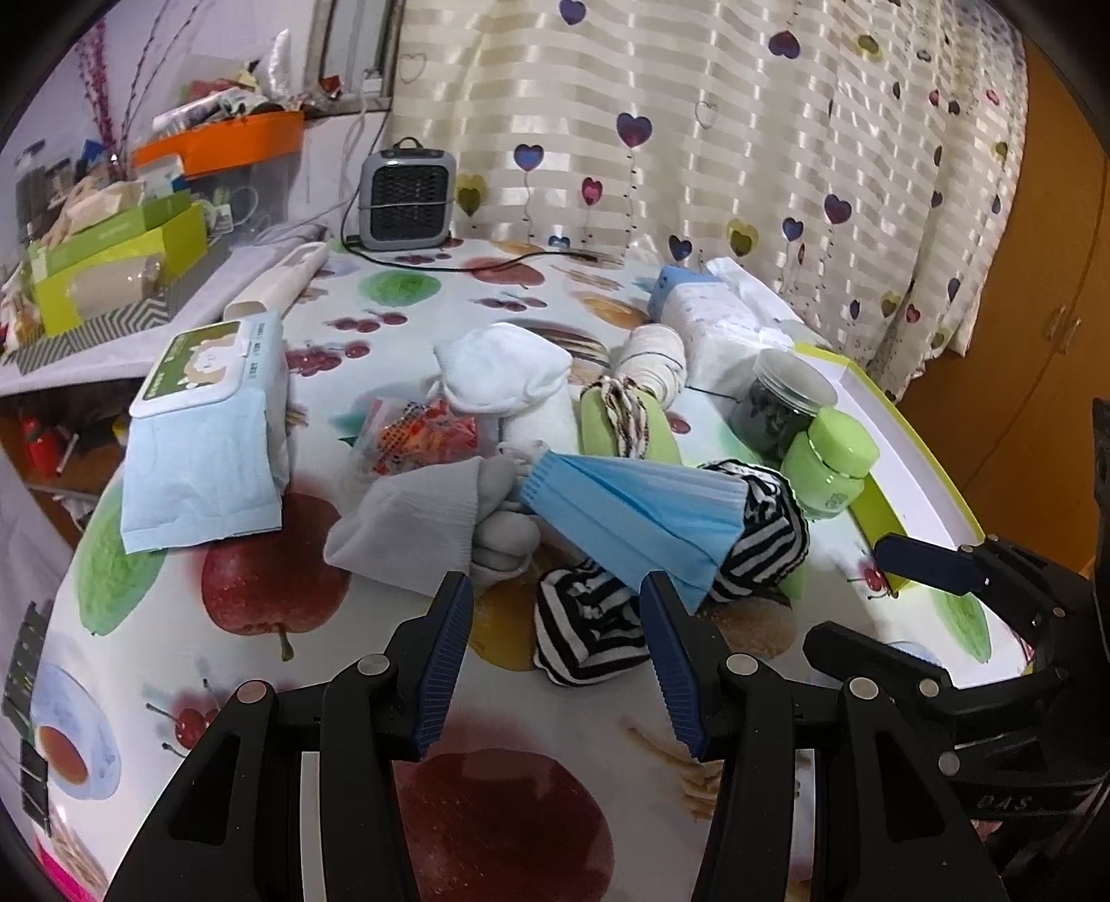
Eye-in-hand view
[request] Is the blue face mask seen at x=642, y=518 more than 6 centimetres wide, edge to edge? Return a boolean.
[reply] false
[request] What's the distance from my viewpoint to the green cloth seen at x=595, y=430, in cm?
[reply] ~22.9 centimetres
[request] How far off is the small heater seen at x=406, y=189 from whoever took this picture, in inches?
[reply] ~15.9 inches
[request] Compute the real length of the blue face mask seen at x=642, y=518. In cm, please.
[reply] ~8.2 centimetres
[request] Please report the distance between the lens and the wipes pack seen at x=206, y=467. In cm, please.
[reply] ~13.9 centimetres
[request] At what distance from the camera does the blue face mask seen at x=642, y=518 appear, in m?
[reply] ~0.150 metres
